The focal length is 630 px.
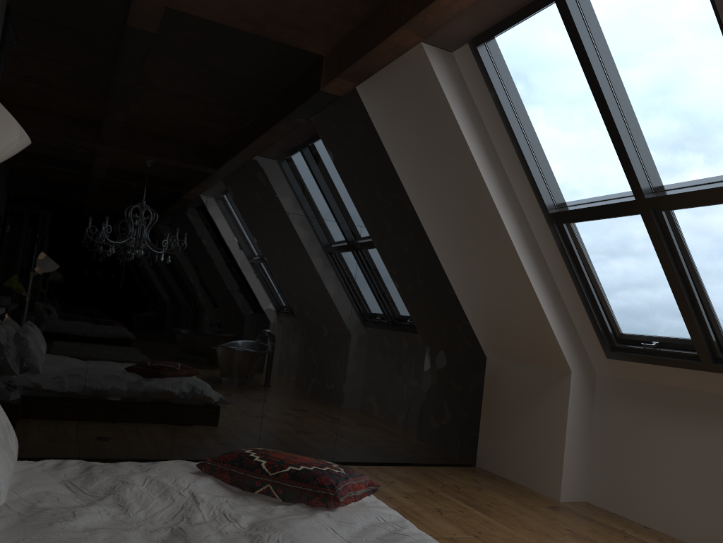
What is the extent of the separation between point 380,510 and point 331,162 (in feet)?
10.7

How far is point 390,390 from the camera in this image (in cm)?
545

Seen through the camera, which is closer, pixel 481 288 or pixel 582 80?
pixel 582 80

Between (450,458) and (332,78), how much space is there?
3470mm

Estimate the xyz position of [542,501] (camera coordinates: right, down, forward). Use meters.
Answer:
(1.38, 1.75, 4.77)

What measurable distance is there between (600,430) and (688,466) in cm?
78

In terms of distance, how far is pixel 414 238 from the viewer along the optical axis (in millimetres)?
5586

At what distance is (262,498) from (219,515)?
29 cm

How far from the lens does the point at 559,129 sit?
413 cm

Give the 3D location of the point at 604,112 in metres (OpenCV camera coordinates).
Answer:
(1.43, -0.93, 3.69)

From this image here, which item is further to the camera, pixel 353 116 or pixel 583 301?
pixel 353 116

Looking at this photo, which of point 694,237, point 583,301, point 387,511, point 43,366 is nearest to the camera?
point 387,511

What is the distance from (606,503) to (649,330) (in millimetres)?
1391

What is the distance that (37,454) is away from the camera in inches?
168

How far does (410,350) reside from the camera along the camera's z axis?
554 cm

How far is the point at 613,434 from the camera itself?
15.7 ft

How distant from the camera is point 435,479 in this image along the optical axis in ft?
16.6

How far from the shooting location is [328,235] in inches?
206

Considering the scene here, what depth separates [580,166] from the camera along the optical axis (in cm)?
415

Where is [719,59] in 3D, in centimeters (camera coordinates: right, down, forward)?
(176, -104, 307)

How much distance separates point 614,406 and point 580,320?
70cm

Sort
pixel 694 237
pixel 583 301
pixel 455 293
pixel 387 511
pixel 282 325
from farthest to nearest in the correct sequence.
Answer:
pixel 455 293 → pixel 282 325 → pixel 583 301 → pixel 694 237 → pixel 387 511

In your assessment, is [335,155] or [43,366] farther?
[335,155]
